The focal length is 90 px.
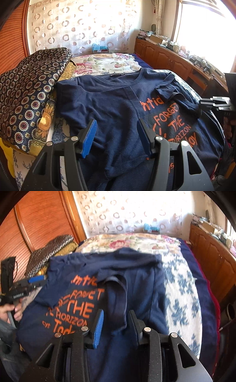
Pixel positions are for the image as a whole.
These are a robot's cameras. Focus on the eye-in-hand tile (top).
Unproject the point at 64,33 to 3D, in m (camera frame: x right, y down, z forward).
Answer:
(-1.034, -1.262, 1.215)

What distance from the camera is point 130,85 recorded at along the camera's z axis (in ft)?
0.892

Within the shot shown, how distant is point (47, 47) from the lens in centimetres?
121.8

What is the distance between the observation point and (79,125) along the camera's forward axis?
0.497 ft

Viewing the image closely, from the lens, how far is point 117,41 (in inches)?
68.80

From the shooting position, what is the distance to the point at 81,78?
9.78 inches

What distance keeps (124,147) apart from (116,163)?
3.0cm

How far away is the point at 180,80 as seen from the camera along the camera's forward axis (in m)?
0.363

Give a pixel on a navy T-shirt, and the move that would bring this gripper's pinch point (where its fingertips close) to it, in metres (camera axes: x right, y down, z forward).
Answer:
(112,102), offset (-0.012, -0.022, 0.083)

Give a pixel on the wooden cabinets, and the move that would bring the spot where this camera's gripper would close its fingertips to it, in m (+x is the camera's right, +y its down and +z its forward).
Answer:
[166, 57], offset (0.842, -0.720, 1.132)

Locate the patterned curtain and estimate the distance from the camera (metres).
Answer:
(77, 25), 1.199 metres

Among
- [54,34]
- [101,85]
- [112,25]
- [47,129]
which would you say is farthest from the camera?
[112,25]

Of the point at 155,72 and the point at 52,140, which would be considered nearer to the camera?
the point at 52,140

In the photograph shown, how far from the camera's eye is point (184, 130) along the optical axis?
0.169 meters

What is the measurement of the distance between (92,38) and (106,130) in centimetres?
195.5

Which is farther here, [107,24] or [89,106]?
[107,24]

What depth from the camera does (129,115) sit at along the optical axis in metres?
0.182

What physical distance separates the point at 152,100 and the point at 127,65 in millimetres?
830

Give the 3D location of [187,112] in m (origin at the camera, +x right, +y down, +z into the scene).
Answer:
(0.207, 0.042, 0.206)

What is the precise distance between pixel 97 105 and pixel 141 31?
2.164m
